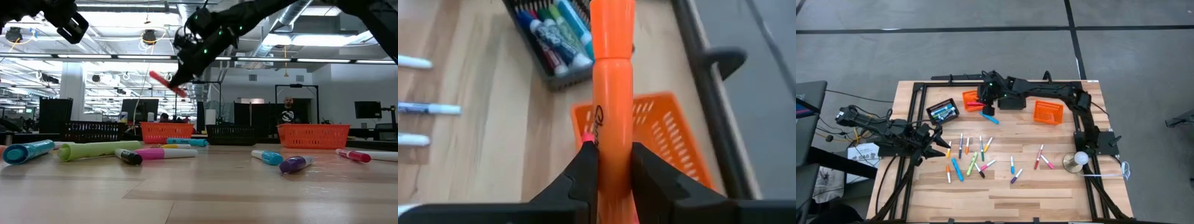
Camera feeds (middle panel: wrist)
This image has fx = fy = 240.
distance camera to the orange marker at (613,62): 0.092 metres
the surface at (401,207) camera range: 0.205 metres
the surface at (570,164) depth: 0.082 metres
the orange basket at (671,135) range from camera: 0.260 metres
